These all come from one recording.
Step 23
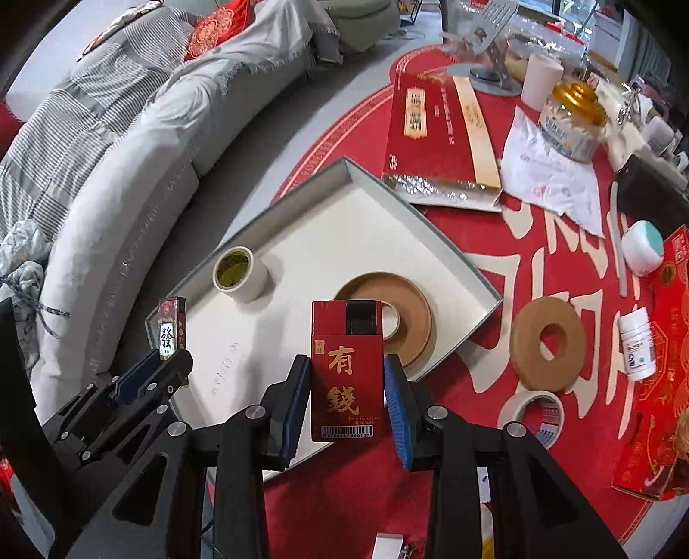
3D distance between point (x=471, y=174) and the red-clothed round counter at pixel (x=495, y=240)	7 cm
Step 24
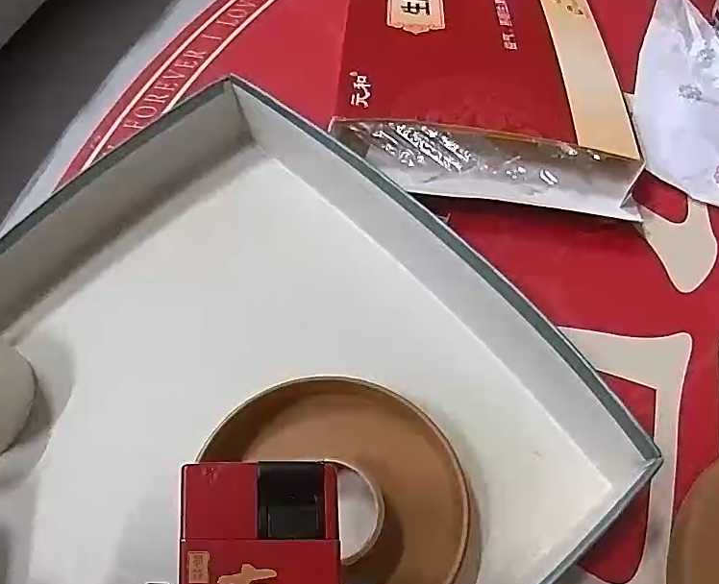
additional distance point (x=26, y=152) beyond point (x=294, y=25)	57 cm
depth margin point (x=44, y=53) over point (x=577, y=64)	77 cm
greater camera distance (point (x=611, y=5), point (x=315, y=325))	point (x=611, y=5)
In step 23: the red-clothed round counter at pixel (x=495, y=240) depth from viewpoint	23 cm
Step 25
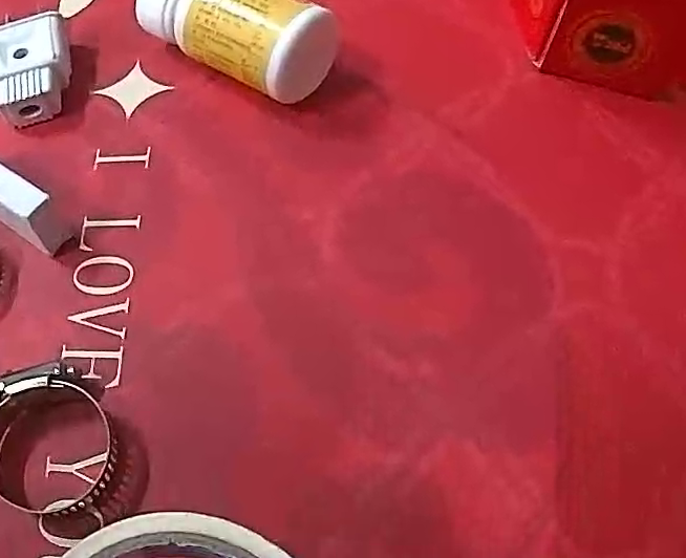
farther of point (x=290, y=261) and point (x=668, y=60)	point (x=668, y=60)
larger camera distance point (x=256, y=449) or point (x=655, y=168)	point (x=655, y=168)
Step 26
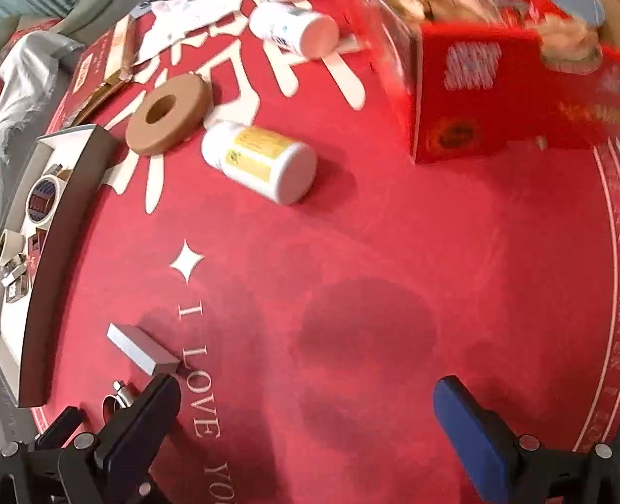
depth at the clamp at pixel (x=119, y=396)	16 cm
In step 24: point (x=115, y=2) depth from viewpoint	109 cm
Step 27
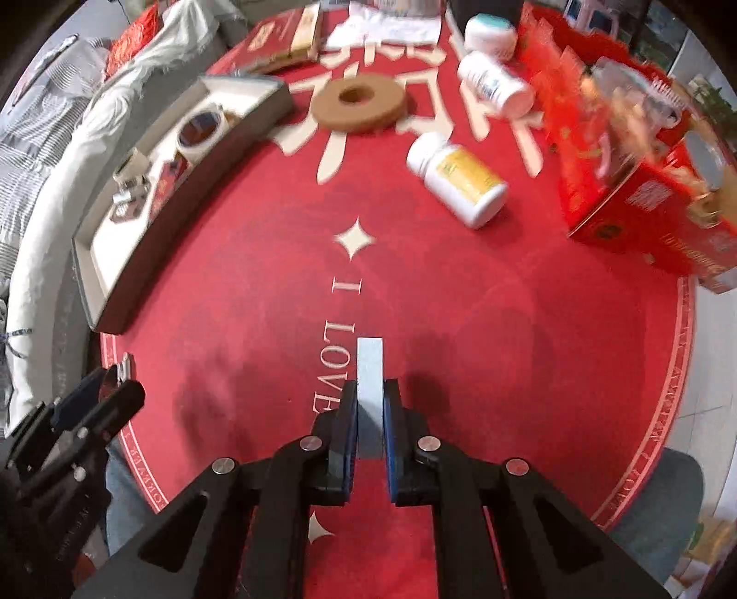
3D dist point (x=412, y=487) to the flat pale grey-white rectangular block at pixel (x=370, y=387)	4 cm
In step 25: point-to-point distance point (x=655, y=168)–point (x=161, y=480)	20 cm
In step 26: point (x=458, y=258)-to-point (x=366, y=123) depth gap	3 cm
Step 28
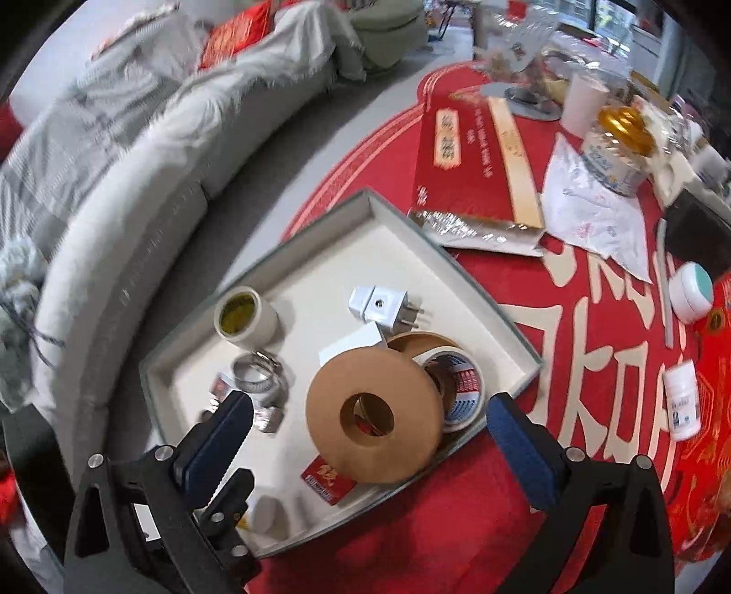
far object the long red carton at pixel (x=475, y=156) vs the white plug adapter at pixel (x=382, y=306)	the long red carton
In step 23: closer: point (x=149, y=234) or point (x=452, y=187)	point (x=452, y=187)
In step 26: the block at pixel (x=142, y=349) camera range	15 cm
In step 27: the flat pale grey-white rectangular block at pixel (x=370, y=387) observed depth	10 cm
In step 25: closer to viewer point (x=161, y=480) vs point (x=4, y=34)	point (x=161, y=480)
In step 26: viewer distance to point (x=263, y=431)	14 cm
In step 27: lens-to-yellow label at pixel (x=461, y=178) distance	14 cm
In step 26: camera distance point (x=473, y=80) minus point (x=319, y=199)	-7 cm
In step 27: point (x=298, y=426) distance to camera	16 cm
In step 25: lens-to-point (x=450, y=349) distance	18 cm
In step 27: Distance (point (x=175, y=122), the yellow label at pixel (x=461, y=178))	39 cm
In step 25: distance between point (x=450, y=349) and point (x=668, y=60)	15 cm
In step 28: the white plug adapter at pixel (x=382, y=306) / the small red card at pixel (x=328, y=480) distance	13 cm
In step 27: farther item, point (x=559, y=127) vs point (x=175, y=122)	point (x=175, y=122)
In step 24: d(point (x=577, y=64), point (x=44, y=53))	111 cm
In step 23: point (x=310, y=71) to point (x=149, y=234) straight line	131 cm
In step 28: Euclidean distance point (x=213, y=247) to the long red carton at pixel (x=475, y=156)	92 cm
